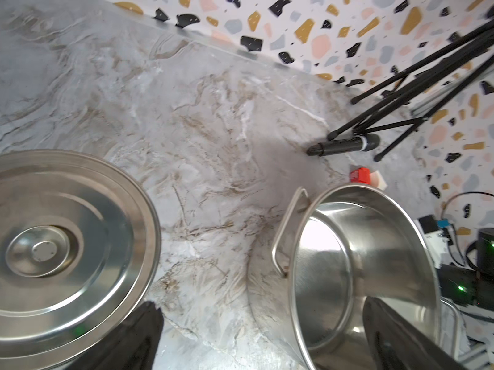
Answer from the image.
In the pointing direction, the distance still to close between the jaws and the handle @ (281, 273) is 10.6 cm.
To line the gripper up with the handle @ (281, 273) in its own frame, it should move 2.1 cm right and 9.1 cm down.
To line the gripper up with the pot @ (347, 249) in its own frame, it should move 18.8 cm right and 22.6 cm down.
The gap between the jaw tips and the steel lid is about 33.5 cm.
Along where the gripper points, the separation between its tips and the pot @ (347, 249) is 29.3 cm.
